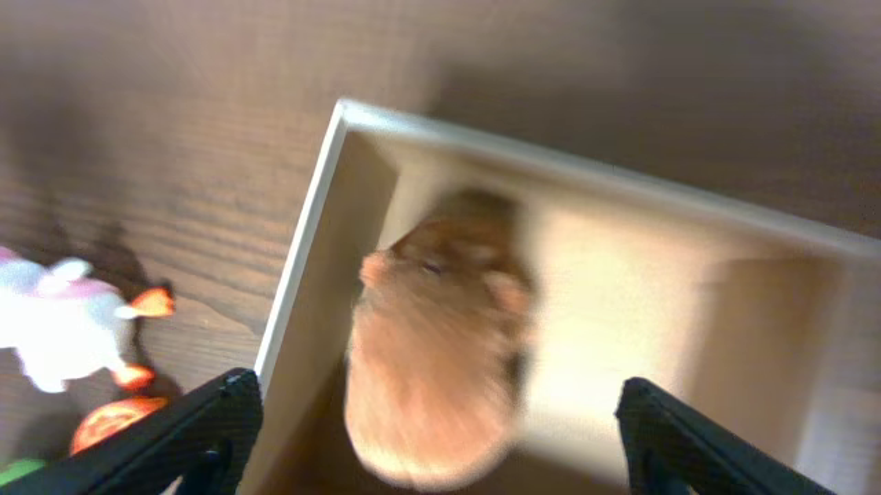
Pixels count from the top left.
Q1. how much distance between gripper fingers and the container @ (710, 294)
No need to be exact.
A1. 0.20 m

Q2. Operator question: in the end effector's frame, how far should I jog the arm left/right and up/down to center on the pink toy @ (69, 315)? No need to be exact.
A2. 0.20 m to the left / 0.06 m down

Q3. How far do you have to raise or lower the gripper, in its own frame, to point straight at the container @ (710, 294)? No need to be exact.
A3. 0.05 m down

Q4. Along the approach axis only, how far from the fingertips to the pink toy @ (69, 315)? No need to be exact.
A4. 0.13 m

